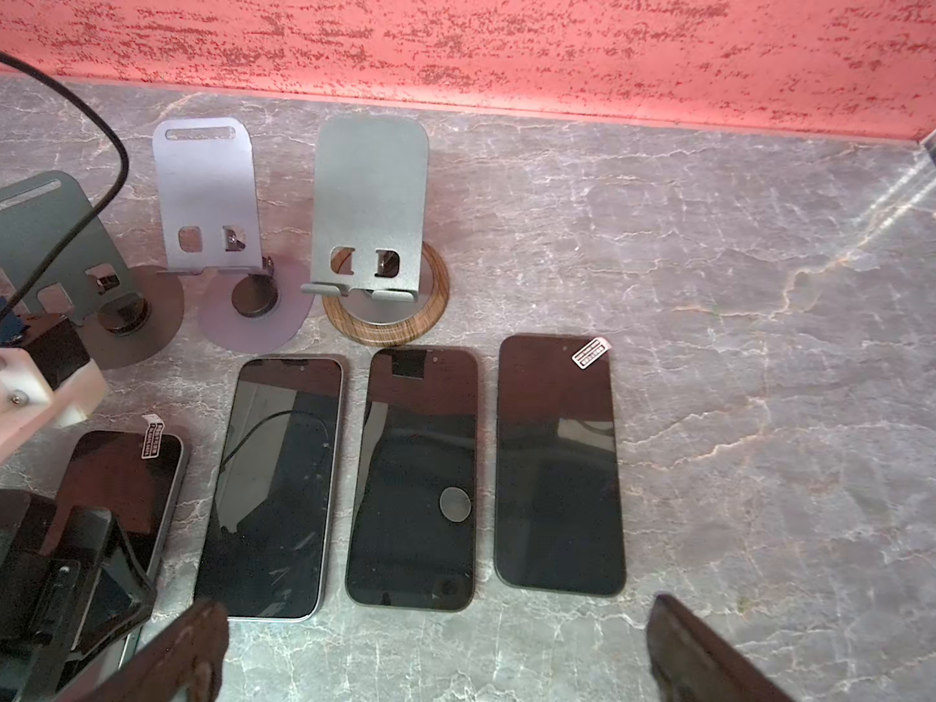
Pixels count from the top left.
Operator: Gripper needs to go left or right to reach the lilac stand at x=207, y=188?
a: left b: right
Robot: a: left
Operator: Gripper needs to go left or right to reach the dark stand at x=39, y=229?
a: right b: left
Robot: b: left
Operator: Gripper needs to go left or right to reach the grey stand at x=371, y=188?
a: left b: right
Robot: a: left
Operator: After going 0.46 m forward, am I still short of the grey stand at x=371, y=188?
a: Yes b: No
Robot: b: No
Operator: Forward gap along the tool axis between gripper tips and the lilac stand at x=207, y=188?
a: 0.215 m b: 0.330 m c: 0.140 m
Robot: a: 0.215 m
